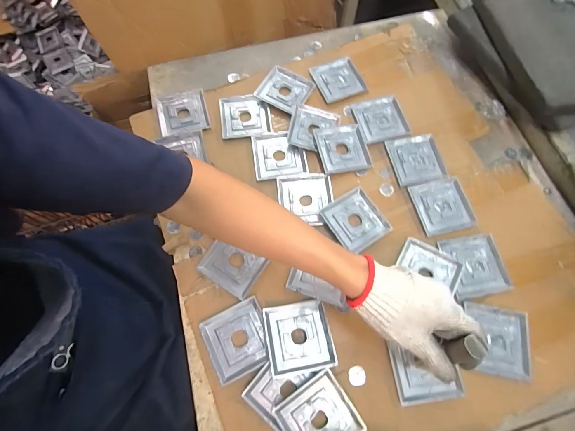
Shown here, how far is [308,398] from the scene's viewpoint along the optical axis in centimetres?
39.0

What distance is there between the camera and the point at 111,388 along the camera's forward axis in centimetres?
41.6

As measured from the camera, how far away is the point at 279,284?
45.2 centimetres

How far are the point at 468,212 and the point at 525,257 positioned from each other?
0.107 metres

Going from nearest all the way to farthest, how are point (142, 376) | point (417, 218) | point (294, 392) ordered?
point (294, 392)
point (142, 376)
point (417, 218)

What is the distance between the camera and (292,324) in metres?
0.423

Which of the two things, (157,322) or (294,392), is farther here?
(157,322)

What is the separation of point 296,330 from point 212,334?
0.121 m

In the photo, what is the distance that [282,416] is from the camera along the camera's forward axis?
383mm

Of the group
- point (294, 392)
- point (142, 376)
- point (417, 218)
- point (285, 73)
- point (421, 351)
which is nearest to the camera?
point (421, 351)

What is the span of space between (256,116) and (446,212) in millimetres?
372

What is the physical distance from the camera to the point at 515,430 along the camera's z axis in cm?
39.6

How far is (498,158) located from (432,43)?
27.9 centimetres

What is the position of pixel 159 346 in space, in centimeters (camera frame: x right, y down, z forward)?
(-19.6, 20.0, 45.7)

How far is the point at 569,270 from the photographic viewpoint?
0.462 m

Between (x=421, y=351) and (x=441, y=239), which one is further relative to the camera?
(x=441, y=239)

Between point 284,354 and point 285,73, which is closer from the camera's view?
point 284,354

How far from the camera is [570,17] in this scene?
54.4 cm

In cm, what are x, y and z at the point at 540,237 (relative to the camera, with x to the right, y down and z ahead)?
(40.6, 3.6, 48.0)

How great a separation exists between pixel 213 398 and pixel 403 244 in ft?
1.162

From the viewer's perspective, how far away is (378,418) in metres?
0.388

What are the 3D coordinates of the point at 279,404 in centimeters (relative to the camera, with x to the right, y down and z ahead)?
(-1.0, 24.3, 38.5)

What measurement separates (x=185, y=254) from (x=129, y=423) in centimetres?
24.1
